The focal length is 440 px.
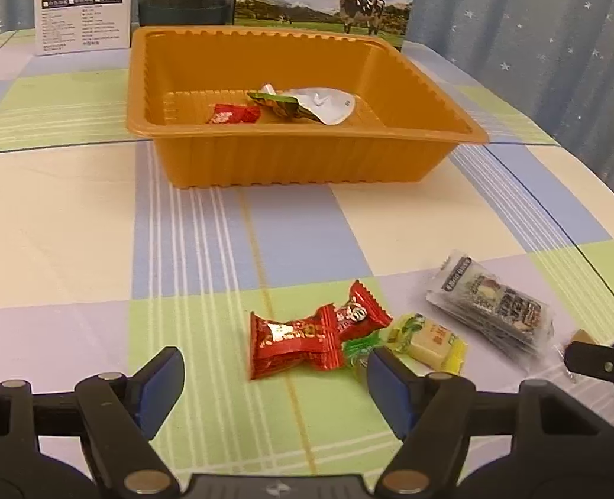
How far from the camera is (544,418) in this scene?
0.269ft

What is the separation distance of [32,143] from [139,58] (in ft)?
0.393

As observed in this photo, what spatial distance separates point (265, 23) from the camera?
1.841 ft

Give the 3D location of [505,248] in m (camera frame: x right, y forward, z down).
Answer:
(0.160, 0.330, -0.001)

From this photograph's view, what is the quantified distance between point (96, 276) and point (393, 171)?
237 mm

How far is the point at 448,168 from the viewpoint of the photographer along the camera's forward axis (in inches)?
16.05

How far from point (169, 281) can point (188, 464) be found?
0.110 m

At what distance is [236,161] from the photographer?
294 millimetres

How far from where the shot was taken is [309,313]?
0.812ft

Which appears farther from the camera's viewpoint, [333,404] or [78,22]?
[78,22]

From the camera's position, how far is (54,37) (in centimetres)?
46.6

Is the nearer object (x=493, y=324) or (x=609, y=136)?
(x=493, y=324)

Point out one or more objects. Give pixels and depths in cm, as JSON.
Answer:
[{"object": "orange tray", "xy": [183, 152], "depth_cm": 27.4}]

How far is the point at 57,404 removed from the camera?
0.080m

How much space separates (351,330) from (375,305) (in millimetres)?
19

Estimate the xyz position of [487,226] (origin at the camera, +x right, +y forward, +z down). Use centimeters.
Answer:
(15.2, 34.9, -1.9)

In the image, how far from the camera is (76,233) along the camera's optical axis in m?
0.257

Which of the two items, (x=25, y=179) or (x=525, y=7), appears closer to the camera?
(x=25, y=179)
